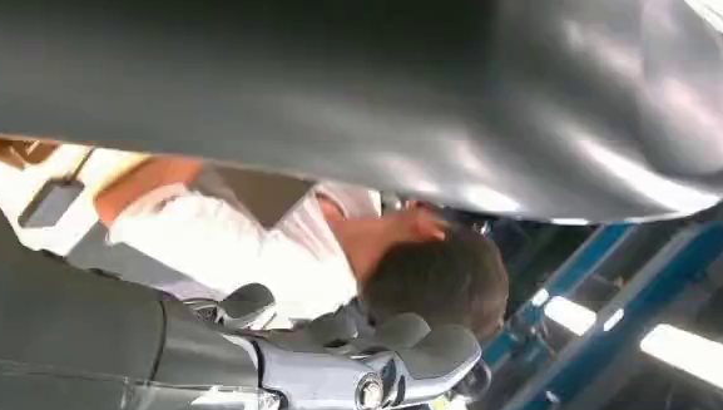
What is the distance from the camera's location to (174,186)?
0.733 meters

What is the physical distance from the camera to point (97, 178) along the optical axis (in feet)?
2.203

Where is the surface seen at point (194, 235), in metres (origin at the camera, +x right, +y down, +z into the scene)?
(-0.224, 0.040, 0.718)

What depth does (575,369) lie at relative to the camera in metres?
4.088

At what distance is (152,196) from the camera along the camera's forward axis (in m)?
0.711

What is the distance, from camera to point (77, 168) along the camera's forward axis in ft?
2.037

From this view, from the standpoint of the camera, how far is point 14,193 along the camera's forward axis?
562 mm

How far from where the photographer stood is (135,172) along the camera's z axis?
722 mm

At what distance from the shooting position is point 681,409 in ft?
10.820

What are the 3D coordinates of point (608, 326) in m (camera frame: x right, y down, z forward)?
(1.797, 0.886, 4.074)

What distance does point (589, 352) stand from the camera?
4.076 meters
